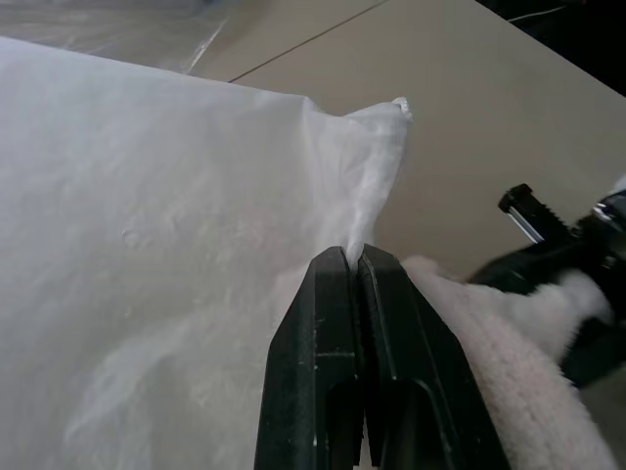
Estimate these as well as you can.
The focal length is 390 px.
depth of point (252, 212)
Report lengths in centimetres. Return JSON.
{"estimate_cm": 12.2}
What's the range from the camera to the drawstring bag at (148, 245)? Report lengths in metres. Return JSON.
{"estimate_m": 0.106}
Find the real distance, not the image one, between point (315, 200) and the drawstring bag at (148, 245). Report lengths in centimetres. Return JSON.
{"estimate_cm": 4.9}
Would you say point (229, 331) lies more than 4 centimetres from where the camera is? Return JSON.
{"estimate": true}
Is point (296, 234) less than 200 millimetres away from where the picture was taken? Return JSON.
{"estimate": true}
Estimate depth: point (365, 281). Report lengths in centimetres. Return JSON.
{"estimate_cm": 7.7}
